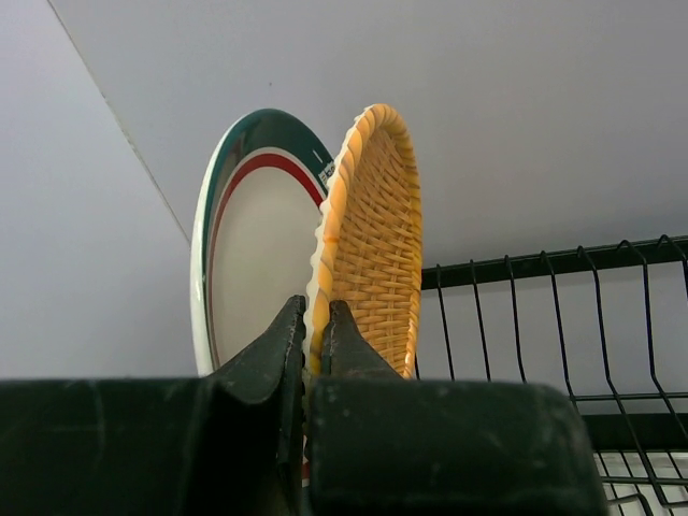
The surface at [254, 61] lies at roughly 0.24 meters from the camera.
Comparing the green-striped plate seen at [253, 247] and the surface at [104, 247], the smaller distance from the camera belongs to the green-striped plate seen at [253, 247].
From the lens, the round woven plate seen at [376, 237] is about 0.21 meters away.
